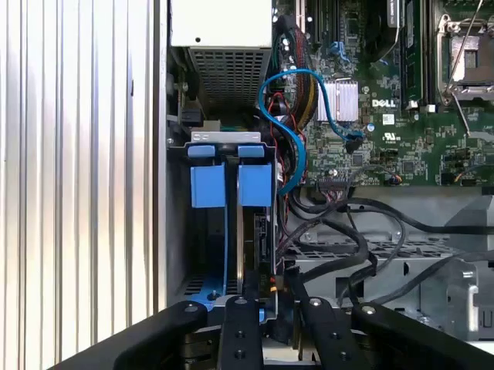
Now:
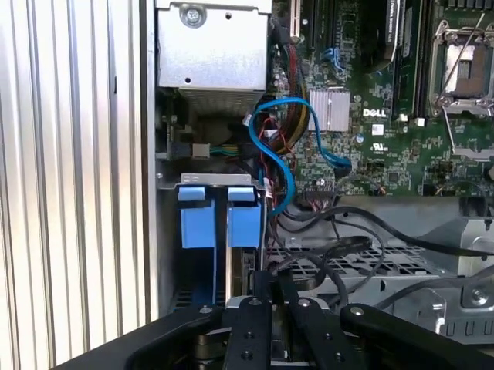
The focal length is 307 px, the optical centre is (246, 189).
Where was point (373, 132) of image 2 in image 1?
[384, 122]
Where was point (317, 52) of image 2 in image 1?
[323, 48]
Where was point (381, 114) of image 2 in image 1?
[391, 104]
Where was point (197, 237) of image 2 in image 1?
[207, 195]
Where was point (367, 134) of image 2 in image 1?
[377, 124]
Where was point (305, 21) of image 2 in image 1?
[310, 19]
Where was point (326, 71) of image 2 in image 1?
[333, 64]
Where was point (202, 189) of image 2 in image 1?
[212, 147]
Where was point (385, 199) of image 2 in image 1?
[402, 190]
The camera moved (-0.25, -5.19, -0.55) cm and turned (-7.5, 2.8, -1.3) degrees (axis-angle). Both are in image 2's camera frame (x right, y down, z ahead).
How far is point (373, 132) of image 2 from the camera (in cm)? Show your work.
In image 1: (384, 122)
Lens distortion: small
Without the rotation = (384, 122) rotated by (7.5, -2.8, 1.3) degrees = (373, 83)
Disparity in y = 83 - 132 = -49 px
Pixels from centre = 83 - 189 = -106 px
Depth = (focal length · move down - pixels from centre · move ahead) / disparity = (307 · (-5.19) - (-106) · (-0.55)) / (-49) = (-1593.33 - 58.3) / (-49) = -1651.63 / (-49) = 33.7 cm
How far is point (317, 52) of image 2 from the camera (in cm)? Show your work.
In image 1: (323, 48)
Lens distortion: small
Without the rotation = (323, 48) rotated by (7.5, -2.8, 1.3) degrees = (316, 0)
Disparity in y = 0 - 52 = -52 px
Pixels from centre = 0 - 189 = -189 px
Depth = (focal length · move down - pixels from centre · move ahead) / disparity = (307 · (-5.19) - (-189) · (-0.55)) / (-52) = (-1593.33 - 103.95) / (-52) = -1697.28 / (-52) = 32.6 cm
